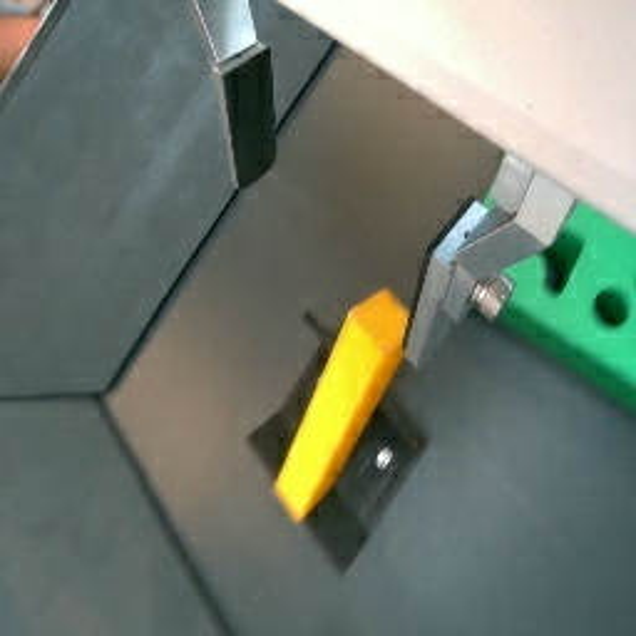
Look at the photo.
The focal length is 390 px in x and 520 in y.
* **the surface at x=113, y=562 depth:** 0.368 meters
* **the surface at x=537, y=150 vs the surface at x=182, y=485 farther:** the surface at x=182, y=485
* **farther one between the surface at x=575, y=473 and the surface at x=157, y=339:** the surface at x=157, y=339
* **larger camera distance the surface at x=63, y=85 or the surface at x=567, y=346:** the surface at x=63, y=85
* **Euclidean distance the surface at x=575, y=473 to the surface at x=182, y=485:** 0.361 meters
